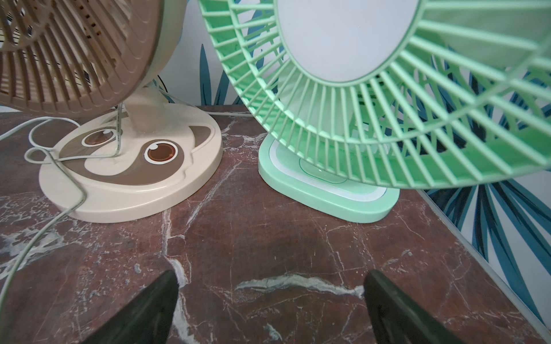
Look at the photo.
Query: What depth does the camera see the surface at x=219, y=199 at, in centimetres? Roughly is fine. Tell me briefly.
Result: 24cm from the camera.
Query: By what amount is the surface at x=83, y=218 deeper than the surface at x=486, y=124, in centimetres? Roughly is fine. Answer in a sentence.
Result: The surface at x=83, y=218 is 13cm farther back.
Query: From where the camera is, is the surface at x=65, y=17 the more distant one compared to the surface at x=450, y=276?
Result: no
Query: How far do you reckon the surface at x=219, y=199 is from the surface at x=83, y=218, in centimetres? Roughly is fine. Tell me briefly.
Result: roughly 14cm
Query: Give the depth of the surface at x=54, y=213 relative to the camera. Give it in centimetres. Roughly is fine. Tell me briefly.
Result: About 22cm.
Query: If you stretched a string from the surface at x=392, y=108 straight to the surface at x=450, y=276, how long would it be, in centimetres? Roughly is fine. Tell me briefly.
Result: About 20cm.
